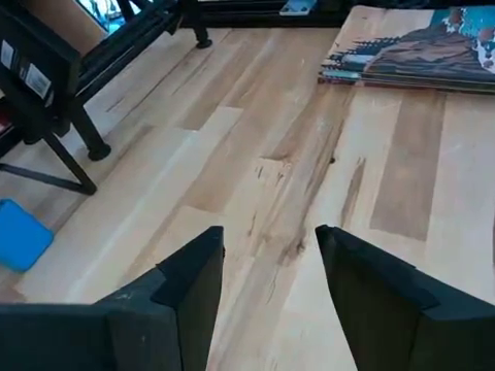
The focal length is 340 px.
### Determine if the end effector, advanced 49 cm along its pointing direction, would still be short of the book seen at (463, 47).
No.

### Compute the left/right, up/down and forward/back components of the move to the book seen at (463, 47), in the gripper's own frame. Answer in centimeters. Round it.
24 cm to the right, then 8 cm up, then 31 cm forward.

